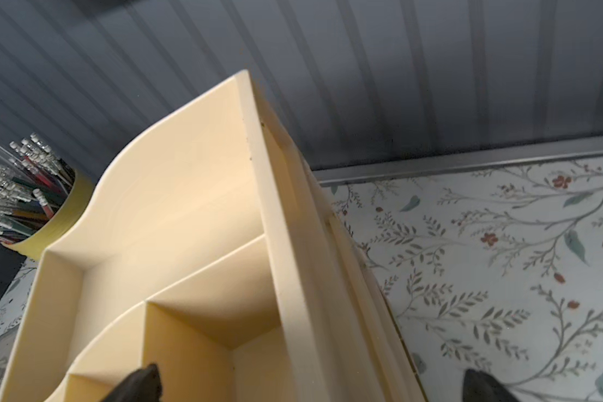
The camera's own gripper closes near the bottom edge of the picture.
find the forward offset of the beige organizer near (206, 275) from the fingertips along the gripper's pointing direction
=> 59mm
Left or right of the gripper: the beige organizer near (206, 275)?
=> left
